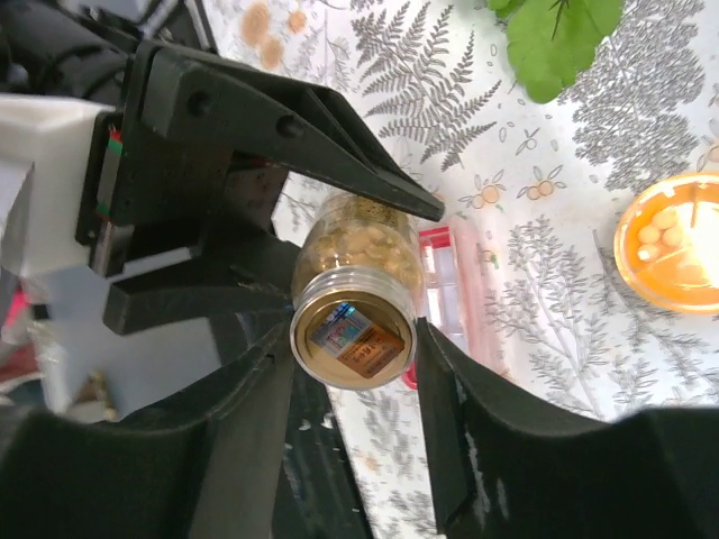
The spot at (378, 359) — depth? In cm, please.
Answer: Roughly 14 cm from the viewpoint.
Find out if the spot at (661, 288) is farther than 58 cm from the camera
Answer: no
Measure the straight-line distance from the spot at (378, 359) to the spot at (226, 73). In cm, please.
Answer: Approximately 10 cm.
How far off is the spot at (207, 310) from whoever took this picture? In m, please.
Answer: I'd say 0.18 m.
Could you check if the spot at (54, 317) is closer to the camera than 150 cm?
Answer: yes
